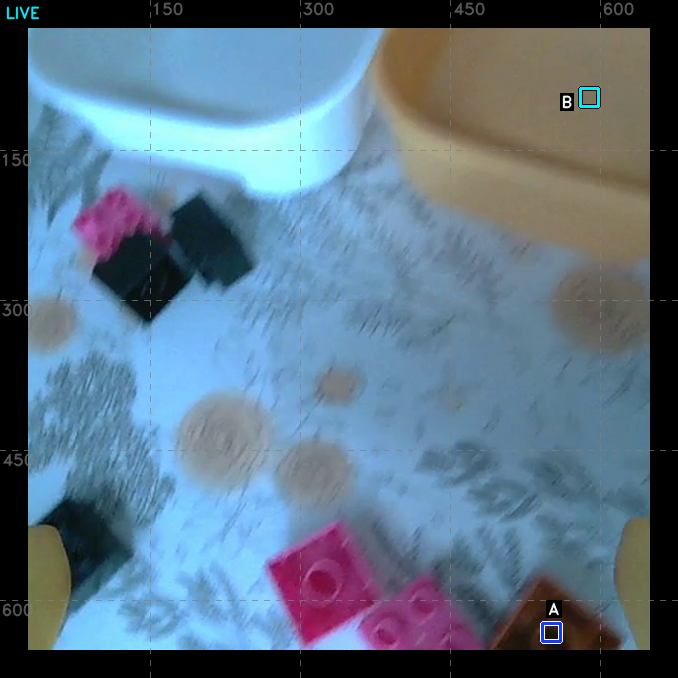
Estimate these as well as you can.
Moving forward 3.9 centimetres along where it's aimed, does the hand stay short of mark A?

yep

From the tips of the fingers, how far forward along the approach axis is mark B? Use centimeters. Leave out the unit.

24.4

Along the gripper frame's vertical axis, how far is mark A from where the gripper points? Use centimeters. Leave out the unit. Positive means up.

-10.4

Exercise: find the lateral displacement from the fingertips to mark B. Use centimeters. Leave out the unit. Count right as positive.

+12.7

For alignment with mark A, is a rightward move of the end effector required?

yep

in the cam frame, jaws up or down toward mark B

up

